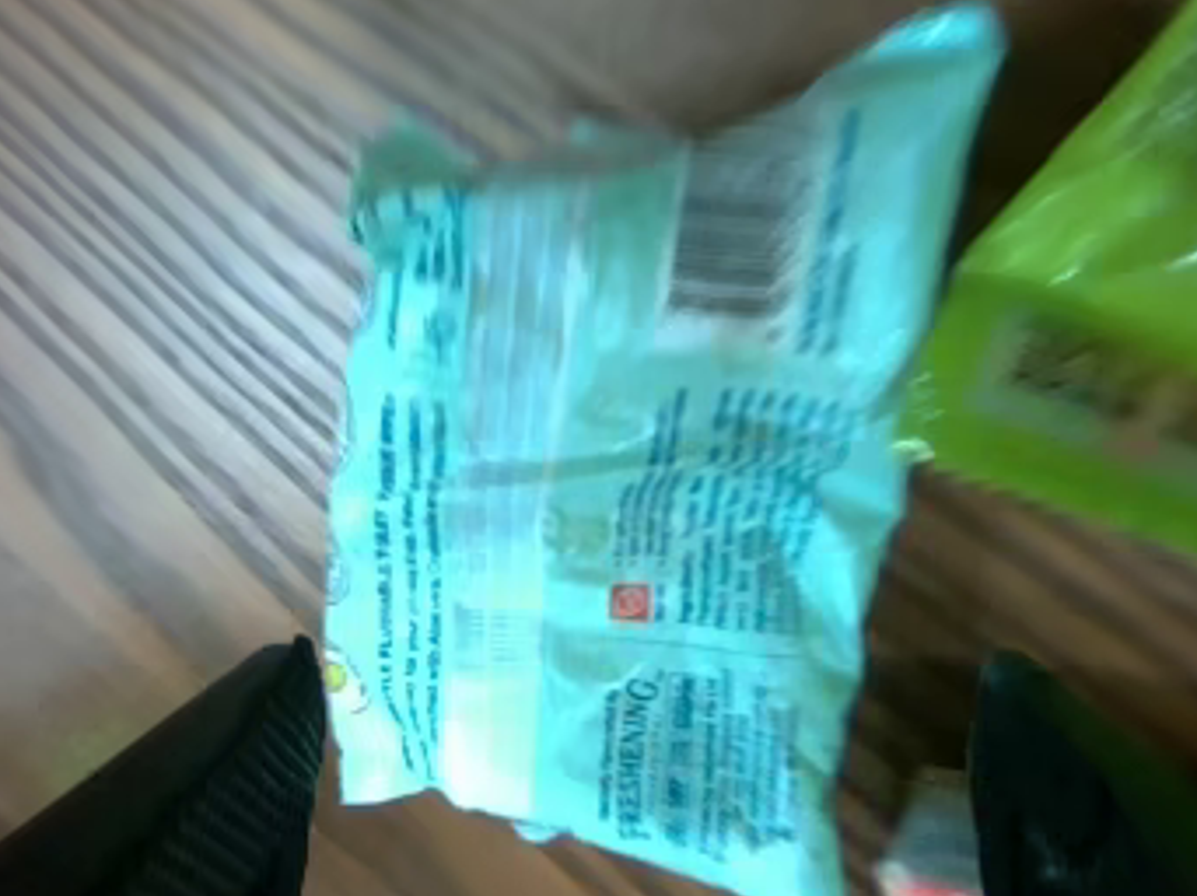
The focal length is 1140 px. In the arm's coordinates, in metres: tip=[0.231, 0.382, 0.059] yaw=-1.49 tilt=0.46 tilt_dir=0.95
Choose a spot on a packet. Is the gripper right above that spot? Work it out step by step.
Packet: at (621, 495)
Spot straight below the gripper: (785, 515)
Gap right in the picture ≈ -0.019 m
Gap up in the picture ≈ 0.003 m
Picture right, in the arm's axes = (cos(yaw), sin(yaw)) = (cos(-1.49), sin(-1.49)) = (0.081, -0.997)
Picture up, in the arm's axes = (-sin(yaw), cos(yaw)) = (0.997, 0.081)
Move = gap right · picture right + gap up · picture up = -0.019 · (0.081, -0.997) + 0.003 · (0.997, 0.081) = (0.001, 0.019) m
Goal = tip + move = (0.231, 0.382) + (0.001, 0.019) = (0.232, 0.401) m
Distance to move = √(0.001² + 0.019²) = 0.019 m
Lined up (within 0.02 m)? 0.019 < 0.02, so yes
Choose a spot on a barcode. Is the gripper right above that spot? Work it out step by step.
Barcode: at (743, 211)
Spot straight below the gripper: (785, 515)
Gap right in the picture ≈ -0.002 m
Gap up in the picture ≈ 0.038 m
Picture right, in the arm's axes = (cos(yaw), sin(yaw)) = (cos(-1.49), sin(-1.49)) = (0.081, -0.997)
Picture up, in the arm's axes = (-sin(yaw), cos(yaw)) = (0.997, 0.081)
Move = gap right · picture right + gap up · picture up = -0.002 · (0.081, -0.997) + 0.038 · (0.997, 0.081) = (0.038, 0.005) m
Goal = tip + move = (0.231, 0.382) + (0.038, 0.005) = (0.269, 0.387) m
Distance to move = √(0.038² + 0.005²) = 0.038 m
Lined up (within 0.02 m)? 0.038 ≥ 0.02, so no
